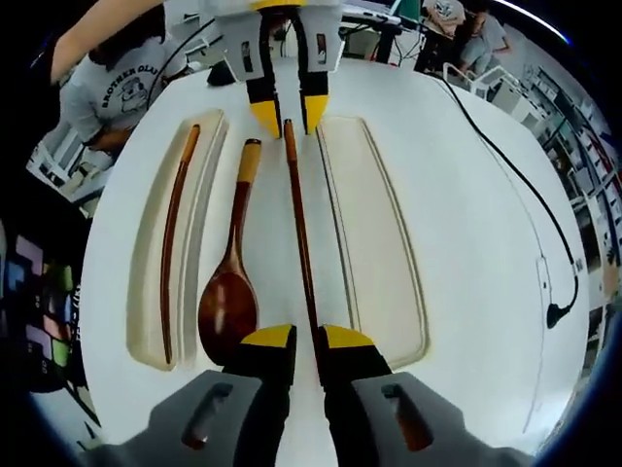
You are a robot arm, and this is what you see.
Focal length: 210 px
From the camera, how far is the spoon at [233, 292]?
(A) 173 mm
(B) 73 mm
(C) 113 mm
(D) 267 mm
=> C
From the camera, how far is the table at [467, 253]?
(A) 210 mm
(B) 140 mm
(C) 317 mm
(D) 478 mm
=> B
From the camera, how far is pixel [143, 187]?
(A) 1384 mm
(B) 671 mm
(C) 158 mm
(D) 326 mm
=> C
From the camera, how far is pixel [398, 249]?
(A) 140 mm
(B) 67 mm
(C) 32 mm
=> A
From the camera, how far is pixel [432, 88]?
(A) 270 mm
(B) 472 mm
(C) 155 mm
(D) 822 mm
=> A
